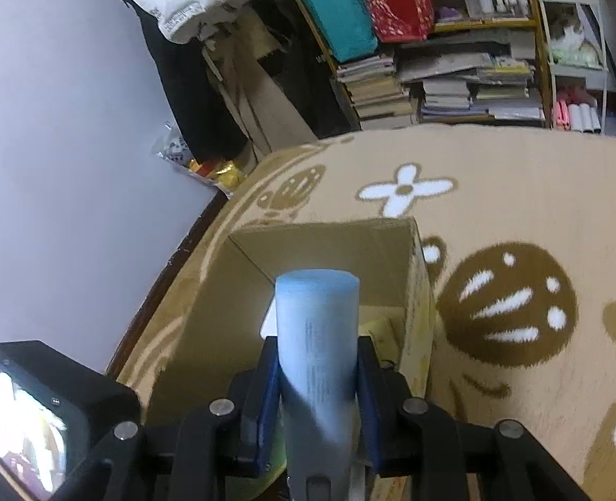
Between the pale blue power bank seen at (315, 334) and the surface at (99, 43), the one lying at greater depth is the surface at (99, 43).
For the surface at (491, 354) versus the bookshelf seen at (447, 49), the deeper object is the bookshelf seen at (447, 49).
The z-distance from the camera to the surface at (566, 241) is 22cm.
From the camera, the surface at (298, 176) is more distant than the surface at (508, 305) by 27cm.
